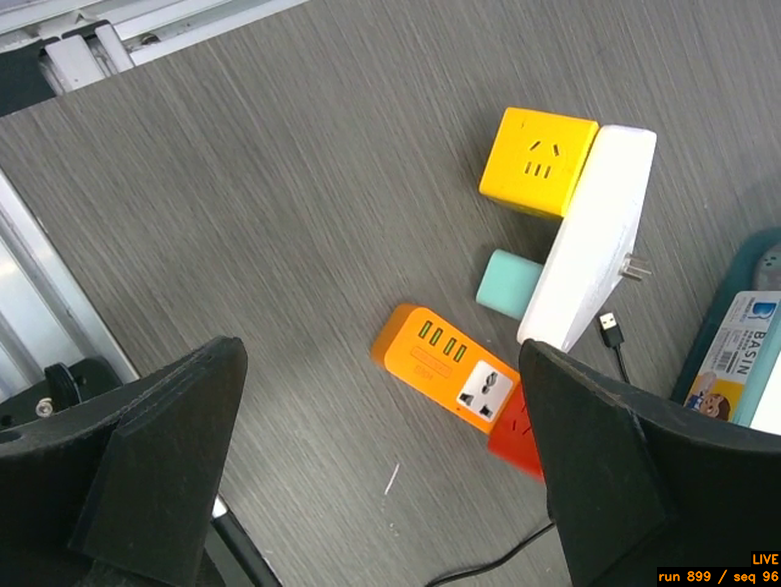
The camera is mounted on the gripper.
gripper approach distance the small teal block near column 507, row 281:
13.8 cm.
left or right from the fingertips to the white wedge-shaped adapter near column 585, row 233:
Right.
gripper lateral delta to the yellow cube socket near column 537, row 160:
9.6 cm to the right.
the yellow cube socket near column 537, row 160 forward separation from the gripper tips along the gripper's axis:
17.4 cm.
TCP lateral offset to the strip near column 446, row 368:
4.1 cm to the right.
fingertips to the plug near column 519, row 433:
20.4 cm.
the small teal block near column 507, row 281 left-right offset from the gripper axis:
8.5 cm to the right.
